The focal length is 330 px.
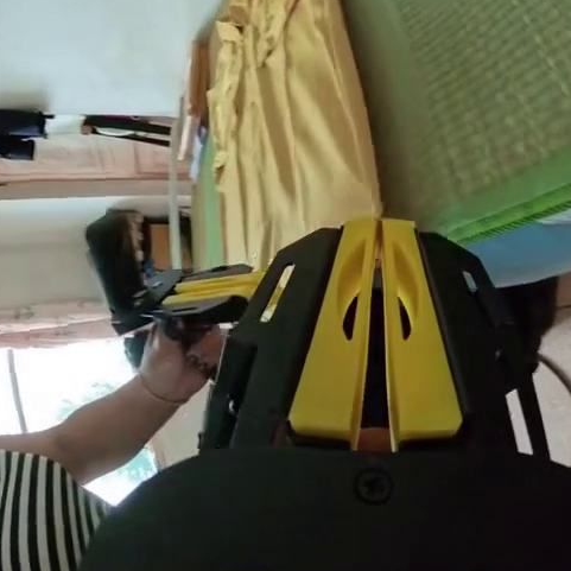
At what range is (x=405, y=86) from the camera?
20.5 centimetres

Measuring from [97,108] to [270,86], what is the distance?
1.53 meters

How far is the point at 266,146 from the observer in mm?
513

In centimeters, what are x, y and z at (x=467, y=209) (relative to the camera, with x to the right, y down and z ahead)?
(10.5, -4.3, 16.9)

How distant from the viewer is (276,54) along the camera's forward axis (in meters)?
0.47

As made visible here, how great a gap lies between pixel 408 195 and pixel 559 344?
0.70 m

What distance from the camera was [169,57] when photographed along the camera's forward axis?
4.066 feet

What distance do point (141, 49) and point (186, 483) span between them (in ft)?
5.33

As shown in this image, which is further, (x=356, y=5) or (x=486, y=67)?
(x=356, y=5)

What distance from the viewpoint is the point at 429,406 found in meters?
0.06

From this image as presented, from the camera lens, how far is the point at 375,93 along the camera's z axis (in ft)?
0.79

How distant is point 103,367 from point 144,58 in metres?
3.44

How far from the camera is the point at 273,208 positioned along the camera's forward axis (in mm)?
484

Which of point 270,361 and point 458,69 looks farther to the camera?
point 458,69

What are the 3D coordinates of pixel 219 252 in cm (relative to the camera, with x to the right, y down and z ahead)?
(-20.0, -9.4, 99.8)

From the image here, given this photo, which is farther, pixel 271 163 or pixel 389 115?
pixel 271 163

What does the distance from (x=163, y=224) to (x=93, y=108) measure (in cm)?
171.1

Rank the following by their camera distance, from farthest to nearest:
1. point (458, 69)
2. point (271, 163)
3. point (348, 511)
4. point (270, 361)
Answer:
point (271, 163)
point (458, 69)
point (270, 361)
point (348, 511)

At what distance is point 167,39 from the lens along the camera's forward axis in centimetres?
113.1

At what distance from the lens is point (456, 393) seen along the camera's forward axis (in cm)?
6.2

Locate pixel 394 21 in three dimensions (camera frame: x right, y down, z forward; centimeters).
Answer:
(7.8, -21.5, 20.5)

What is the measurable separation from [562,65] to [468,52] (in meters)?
0.07

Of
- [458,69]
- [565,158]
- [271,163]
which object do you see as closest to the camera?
[565,158]
